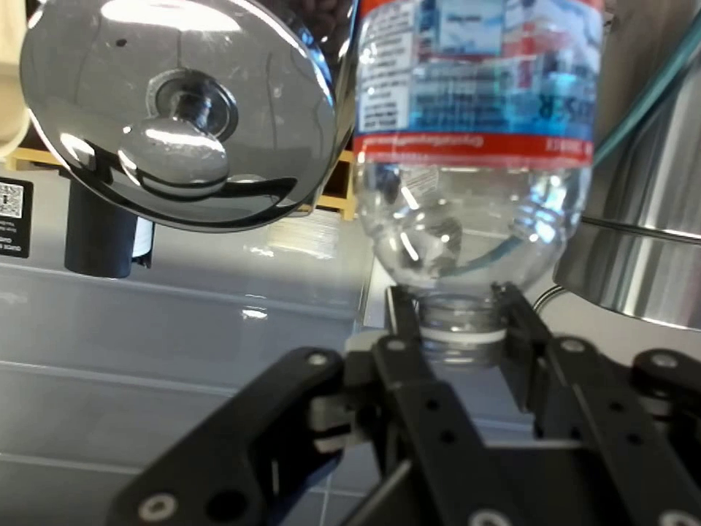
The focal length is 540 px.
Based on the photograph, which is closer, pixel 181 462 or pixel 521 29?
pixel 181 462

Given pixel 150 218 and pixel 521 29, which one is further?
pixel 150 218

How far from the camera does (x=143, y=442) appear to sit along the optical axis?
1.861 feet

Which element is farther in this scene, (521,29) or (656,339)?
(656,339)

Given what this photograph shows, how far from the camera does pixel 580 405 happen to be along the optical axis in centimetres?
9.7

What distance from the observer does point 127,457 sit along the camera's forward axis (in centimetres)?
56.9

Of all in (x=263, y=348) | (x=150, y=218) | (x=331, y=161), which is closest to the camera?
(x=331, y=161)

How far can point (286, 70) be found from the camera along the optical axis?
21.0cm

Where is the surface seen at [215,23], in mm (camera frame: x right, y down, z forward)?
(-49, -88, 197)

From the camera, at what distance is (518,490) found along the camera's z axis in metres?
0.08

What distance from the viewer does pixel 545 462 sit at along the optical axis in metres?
0.09

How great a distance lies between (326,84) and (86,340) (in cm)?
44.3

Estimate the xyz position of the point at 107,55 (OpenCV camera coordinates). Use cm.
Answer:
(-9.1, -7.8, 20.3)

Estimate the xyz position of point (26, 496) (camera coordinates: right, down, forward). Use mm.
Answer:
(-345, 249, 572)

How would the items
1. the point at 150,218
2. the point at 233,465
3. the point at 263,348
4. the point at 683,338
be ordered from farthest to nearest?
the point at 263,348 → the point at 683,338 → the point at 150,218 → the point at 233,465

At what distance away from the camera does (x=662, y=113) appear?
27.9 centimetres

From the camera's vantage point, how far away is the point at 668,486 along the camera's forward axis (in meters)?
0.07

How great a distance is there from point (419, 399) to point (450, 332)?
52 millimetres

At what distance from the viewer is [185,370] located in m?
0.56

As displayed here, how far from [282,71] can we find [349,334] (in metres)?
0.38

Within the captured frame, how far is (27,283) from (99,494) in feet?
0.78

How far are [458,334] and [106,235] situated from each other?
35.8 cm

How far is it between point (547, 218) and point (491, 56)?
43mm
